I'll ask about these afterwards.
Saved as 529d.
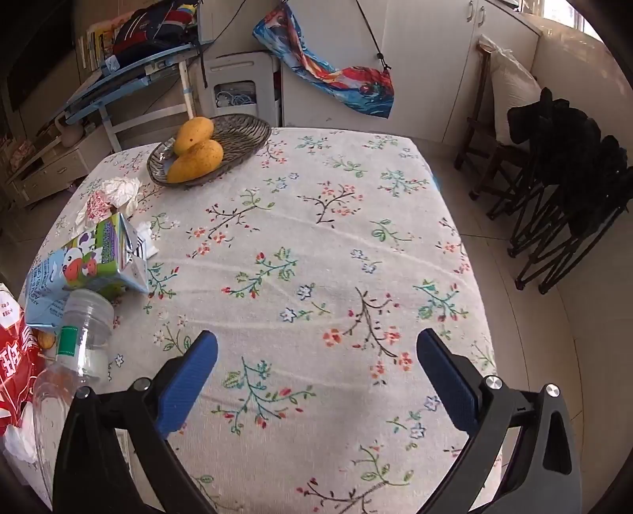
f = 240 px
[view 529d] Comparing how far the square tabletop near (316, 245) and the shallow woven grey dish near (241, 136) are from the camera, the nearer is the square tabletop.
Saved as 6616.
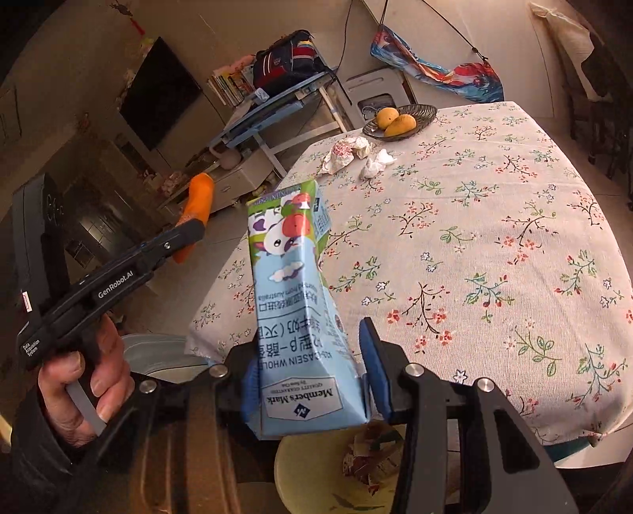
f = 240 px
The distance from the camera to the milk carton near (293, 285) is 91 millimetres.
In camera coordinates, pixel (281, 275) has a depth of 95 millimetres.
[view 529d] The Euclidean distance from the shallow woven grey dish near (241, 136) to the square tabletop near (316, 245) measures 174 millimetres.
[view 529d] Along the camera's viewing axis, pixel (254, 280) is 147 millimetres out.
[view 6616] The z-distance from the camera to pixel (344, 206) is 308 millimetres.
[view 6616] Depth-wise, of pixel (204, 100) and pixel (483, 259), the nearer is pixel (483, 259).
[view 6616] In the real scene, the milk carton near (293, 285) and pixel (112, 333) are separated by 169 millimetres, point to point.
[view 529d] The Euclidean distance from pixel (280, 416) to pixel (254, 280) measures 82 millimetres.
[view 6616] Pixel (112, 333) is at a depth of 138 millimetres.
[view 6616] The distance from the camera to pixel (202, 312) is 310 millimetres.
